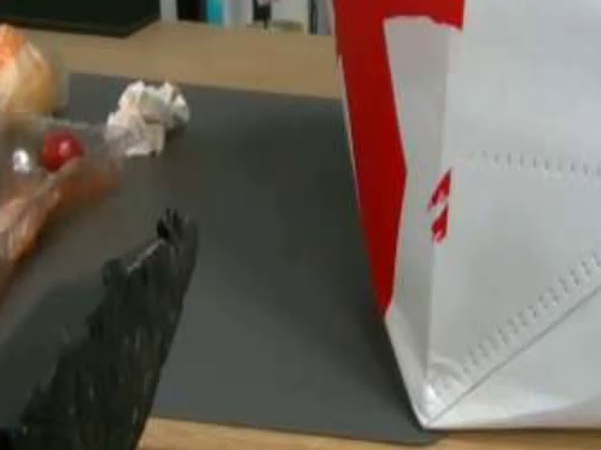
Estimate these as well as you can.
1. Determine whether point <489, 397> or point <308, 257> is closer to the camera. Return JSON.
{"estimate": "point <489, 397>"}
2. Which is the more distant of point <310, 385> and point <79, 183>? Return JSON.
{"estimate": "point <79, 183>"}
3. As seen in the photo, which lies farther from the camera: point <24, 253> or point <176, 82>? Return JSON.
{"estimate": "point <176, 82>"}
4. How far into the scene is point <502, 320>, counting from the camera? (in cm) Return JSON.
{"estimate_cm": 24.2}
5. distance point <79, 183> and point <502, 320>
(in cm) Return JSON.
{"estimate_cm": 29.7}
